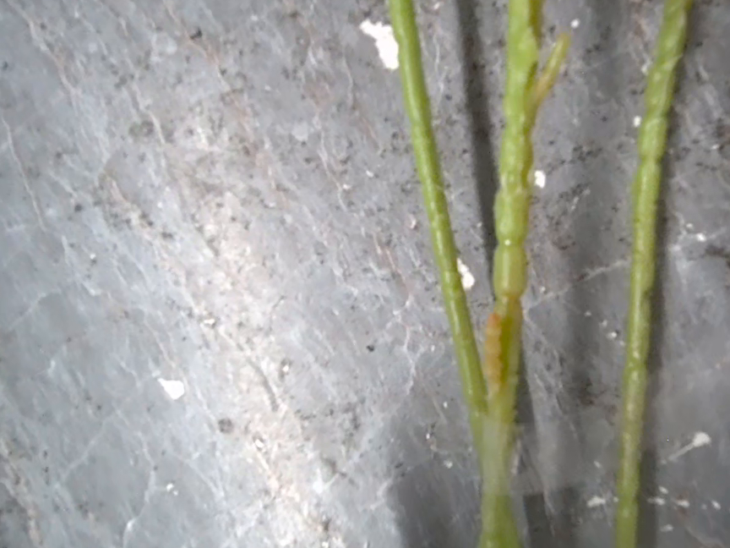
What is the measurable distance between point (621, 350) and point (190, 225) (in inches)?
4.05

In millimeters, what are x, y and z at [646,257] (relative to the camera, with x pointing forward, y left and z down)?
(117, -63, -3)

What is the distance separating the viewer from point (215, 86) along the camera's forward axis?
14.2 centimetres

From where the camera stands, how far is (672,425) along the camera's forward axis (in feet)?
0.38

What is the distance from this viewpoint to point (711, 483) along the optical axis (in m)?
0.11

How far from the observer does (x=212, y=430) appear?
0.14 m

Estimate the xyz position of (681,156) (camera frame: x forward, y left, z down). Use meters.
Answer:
(0.116, -0.071, -0.025)

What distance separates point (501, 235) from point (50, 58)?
0.11m

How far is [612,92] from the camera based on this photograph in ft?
0.39

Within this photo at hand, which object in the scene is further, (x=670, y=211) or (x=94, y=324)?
(x=94, y=324)

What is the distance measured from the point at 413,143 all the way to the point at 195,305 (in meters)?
0.06

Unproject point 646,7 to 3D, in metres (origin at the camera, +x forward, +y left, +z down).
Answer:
(0.117, -0.063, -0.056)

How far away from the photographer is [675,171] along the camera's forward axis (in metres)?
0.12

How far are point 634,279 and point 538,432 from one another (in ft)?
0.13

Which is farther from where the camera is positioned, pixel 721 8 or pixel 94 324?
pixel 94 324

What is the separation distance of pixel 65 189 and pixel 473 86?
3.87 inches

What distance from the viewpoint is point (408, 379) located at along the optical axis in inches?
5.15

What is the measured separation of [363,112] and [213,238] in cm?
4.4

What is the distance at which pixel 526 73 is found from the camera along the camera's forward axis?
0.12 meters

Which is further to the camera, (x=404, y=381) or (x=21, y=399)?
(x=21, y=399)

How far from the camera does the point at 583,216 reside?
12.1 cm
